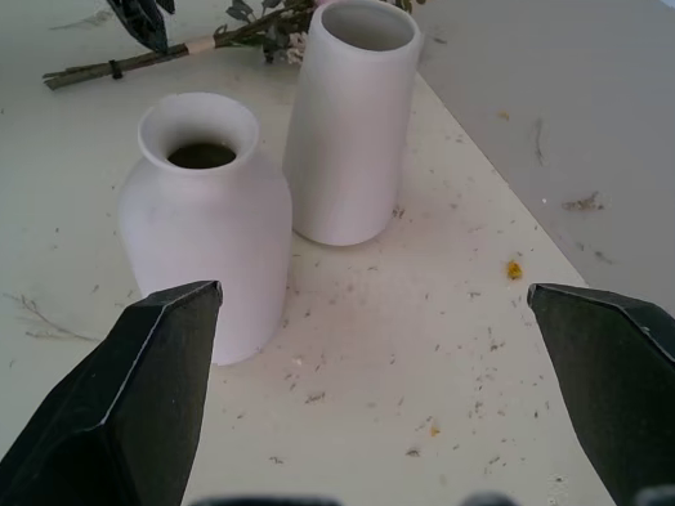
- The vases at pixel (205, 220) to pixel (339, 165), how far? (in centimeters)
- 11.2 centimeters.
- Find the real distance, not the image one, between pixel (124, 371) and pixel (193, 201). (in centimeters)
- 13.8 centimeters.
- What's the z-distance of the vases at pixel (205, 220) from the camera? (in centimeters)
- 20.0 centimeters.
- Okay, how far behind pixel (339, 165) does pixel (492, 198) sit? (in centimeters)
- 10.5 centimeters.
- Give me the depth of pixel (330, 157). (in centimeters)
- 28.8 centimeters.
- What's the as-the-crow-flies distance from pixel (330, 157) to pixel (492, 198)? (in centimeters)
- 16.6 centimeters.
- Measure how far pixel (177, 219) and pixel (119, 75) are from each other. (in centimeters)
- 27.4 centimeters.
